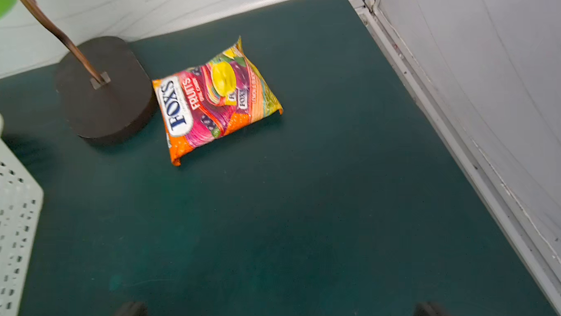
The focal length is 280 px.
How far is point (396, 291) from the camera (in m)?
0.260
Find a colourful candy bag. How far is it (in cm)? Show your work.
Pixel: (215, 97)
Edges: (164, 123), (261, 75)
Size in the image = √((261 - 164)² + (123 - 75)²) = 108 px
Physical size ≈ 14.0 cm
Distance from the camera = focal length × physical size / size in the image = 280 × 14.0 / 108 = 36.3 cm
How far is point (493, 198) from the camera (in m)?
0.340
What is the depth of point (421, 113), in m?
0.357
